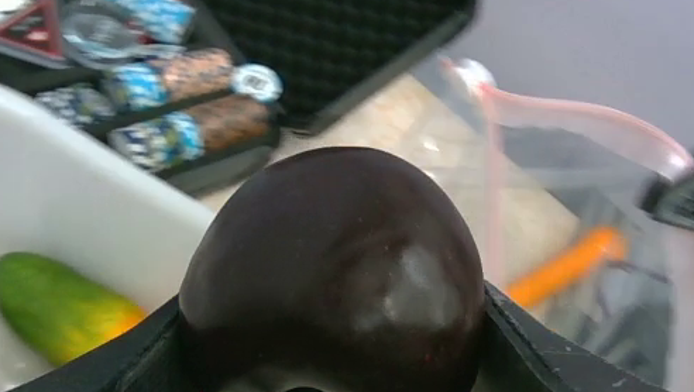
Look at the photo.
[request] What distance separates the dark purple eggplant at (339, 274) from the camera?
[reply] about 10.3 cm
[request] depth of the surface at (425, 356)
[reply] about 10.6 cm
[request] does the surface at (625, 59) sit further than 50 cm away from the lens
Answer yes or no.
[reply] yes
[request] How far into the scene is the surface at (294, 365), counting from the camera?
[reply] about 10.3 cm
